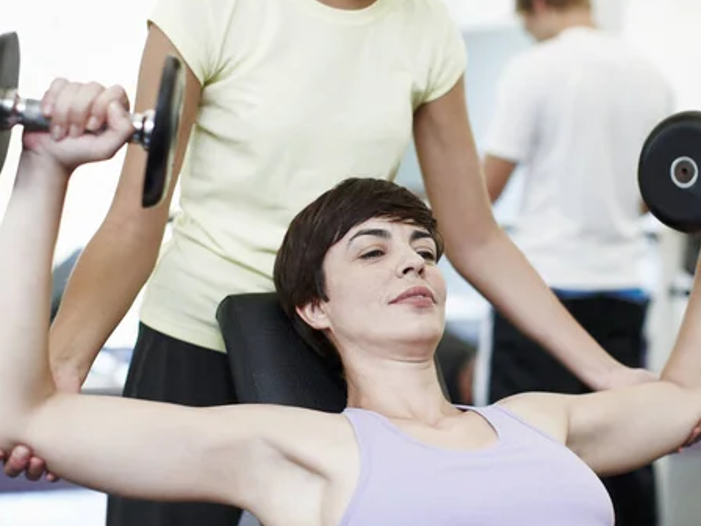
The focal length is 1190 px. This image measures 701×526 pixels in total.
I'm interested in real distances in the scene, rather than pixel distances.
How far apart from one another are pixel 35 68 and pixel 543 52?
3.60 m

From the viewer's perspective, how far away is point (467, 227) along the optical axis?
159 cm

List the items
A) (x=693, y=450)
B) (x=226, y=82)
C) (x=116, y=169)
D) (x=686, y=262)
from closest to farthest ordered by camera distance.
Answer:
(x=226, y=82) < (x=686, y=262) < (x=693, y=450) < (x=116, y=169)

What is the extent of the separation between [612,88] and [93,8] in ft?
12.5

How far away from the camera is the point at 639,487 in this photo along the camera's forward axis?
8.37 ft

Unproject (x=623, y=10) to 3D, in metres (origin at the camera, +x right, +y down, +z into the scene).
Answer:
(1.49, -1.38, 6.47)

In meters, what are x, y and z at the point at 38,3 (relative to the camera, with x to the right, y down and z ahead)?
(-1.46, -1.21, 5.62)

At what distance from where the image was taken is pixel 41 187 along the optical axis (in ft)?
3.56

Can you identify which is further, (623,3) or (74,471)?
(623,3)

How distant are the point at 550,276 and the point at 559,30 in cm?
53

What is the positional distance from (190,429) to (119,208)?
268 millimetres

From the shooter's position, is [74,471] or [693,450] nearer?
[74,471]

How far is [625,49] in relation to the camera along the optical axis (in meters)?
2.51

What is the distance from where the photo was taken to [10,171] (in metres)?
5.44

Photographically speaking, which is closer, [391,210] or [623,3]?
[391,210]

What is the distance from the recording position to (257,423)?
124 cm

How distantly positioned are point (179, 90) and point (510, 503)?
0.53 meters

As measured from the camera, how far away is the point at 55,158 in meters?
1.08

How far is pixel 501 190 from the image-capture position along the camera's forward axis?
255 cm

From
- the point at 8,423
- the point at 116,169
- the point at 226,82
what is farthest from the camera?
the point at 116,169

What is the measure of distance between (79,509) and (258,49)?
8.17 feet

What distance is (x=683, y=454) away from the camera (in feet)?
15.2

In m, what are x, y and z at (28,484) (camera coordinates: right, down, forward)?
(-1.05, 0.72, 3.90)
